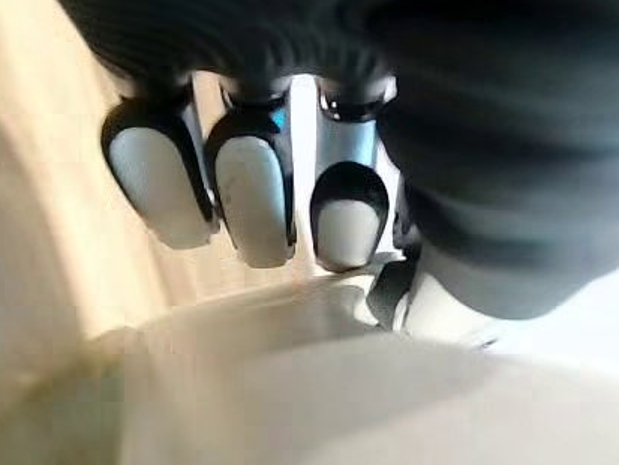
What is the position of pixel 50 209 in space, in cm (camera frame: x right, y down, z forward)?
(-5.9, -0.5, 10.4)

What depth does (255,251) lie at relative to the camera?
0.131 m

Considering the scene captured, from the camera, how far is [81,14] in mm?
73

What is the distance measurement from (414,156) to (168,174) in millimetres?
62

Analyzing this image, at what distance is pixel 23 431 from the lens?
3.24 inches

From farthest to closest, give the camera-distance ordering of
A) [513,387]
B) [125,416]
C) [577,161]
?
1. [125,416]
2. [513,387]
3. [577,161]

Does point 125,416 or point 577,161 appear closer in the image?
point 577,161

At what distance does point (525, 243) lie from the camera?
0.195ft

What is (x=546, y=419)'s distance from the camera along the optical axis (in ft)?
0.224

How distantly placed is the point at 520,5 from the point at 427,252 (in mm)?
49

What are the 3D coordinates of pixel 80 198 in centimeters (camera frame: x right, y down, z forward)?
(-5.9, -0.8, 11.7)

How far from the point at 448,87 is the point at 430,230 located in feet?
0.103

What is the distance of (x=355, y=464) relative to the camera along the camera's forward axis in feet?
0.250

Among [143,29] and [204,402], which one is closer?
[143,29]

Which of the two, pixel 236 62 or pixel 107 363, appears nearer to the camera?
pixel 236 62

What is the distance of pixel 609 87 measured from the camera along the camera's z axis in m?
0.045

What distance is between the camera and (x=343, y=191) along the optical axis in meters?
0.109

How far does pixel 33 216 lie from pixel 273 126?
5.5cm

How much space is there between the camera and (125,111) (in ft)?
0.314

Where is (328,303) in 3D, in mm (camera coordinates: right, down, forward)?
(5, 19, 120)

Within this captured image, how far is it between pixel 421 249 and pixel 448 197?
0.090 feet

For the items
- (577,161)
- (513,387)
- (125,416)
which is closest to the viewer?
(577,161)

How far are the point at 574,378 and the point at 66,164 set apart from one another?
0.120 meters
